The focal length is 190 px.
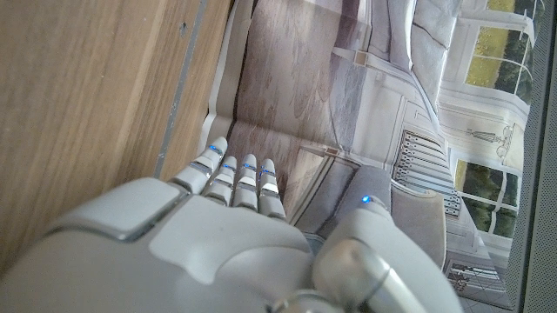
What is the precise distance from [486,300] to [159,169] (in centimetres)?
77.4

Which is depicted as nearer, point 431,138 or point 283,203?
point 283,203

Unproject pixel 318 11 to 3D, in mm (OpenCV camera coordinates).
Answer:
(72, -272, 375)

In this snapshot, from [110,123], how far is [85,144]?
0.025m

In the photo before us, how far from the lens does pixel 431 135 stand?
1.384 feet

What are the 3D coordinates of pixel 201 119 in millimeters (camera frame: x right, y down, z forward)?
(-153, -78, 372)

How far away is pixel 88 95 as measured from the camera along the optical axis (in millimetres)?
128

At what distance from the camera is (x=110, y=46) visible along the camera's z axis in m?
0.136

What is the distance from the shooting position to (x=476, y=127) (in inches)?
21.44

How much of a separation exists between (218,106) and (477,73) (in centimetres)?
70.4

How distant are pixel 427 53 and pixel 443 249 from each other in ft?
1.531

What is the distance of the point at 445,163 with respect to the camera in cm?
42.9

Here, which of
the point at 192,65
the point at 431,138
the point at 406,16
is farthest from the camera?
the point at 406,16

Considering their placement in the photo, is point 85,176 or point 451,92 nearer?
point 85,176

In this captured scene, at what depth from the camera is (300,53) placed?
1.223 ft

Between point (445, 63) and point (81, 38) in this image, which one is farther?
point (445, 63)

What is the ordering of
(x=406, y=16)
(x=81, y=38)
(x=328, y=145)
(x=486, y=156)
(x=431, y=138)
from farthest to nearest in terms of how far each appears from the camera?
1. (x=486, y=156)
2. (x=406, y=16)
3. (x=431, y=138)
4. (x=328, y=145)
5. (x=81, y=38)

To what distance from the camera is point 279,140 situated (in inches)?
15.17

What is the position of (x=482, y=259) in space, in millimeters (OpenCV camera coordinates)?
(484, 214, 464)

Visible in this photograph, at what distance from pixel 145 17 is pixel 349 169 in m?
0.357

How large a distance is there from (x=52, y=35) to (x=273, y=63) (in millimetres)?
311

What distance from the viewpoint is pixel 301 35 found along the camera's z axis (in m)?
0.373

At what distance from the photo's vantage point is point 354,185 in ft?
1.272
